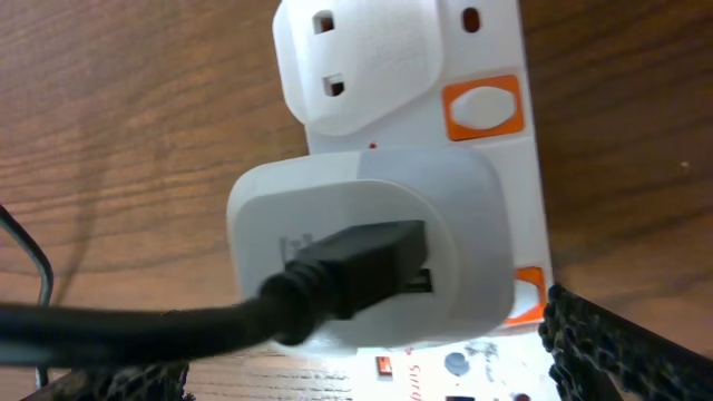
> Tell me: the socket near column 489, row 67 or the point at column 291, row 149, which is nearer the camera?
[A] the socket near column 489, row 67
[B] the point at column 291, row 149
A
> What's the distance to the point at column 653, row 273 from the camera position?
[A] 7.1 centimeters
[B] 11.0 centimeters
B
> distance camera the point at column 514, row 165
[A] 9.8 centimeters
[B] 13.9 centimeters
A
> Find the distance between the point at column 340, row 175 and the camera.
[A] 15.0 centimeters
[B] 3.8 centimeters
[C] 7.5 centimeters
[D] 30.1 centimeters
C
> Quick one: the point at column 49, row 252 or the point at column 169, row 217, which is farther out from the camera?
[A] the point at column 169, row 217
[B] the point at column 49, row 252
B
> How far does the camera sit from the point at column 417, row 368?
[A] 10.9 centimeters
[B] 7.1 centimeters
A
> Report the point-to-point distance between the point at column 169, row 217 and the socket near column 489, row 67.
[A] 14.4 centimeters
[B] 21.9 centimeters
A
